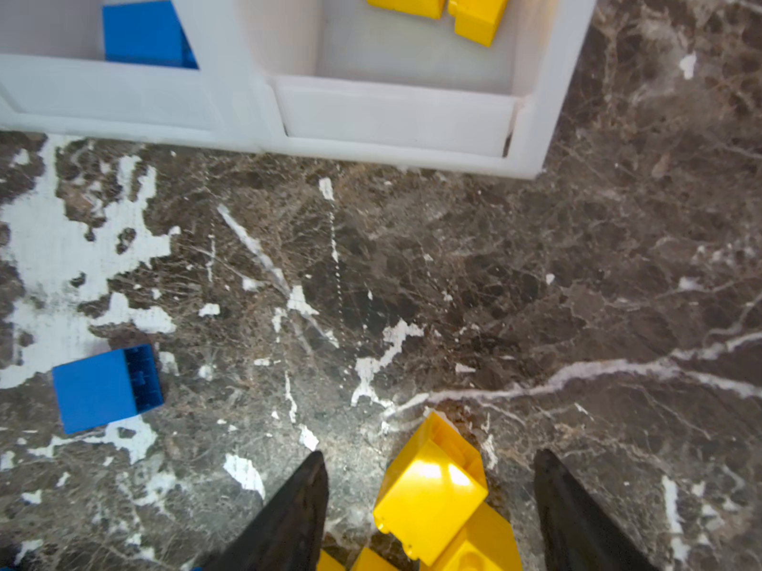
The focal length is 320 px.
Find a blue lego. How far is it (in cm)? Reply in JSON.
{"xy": [108, 387], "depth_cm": 15.5}
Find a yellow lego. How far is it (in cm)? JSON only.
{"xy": [436, 486], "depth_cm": 13.3}
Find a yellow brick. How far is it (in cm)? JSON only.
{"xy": [483, 546], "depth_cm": 13.1}
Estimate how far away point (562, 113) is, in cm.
16.1
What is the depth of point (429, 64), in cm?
16.2
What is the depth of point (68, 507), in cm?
17.3
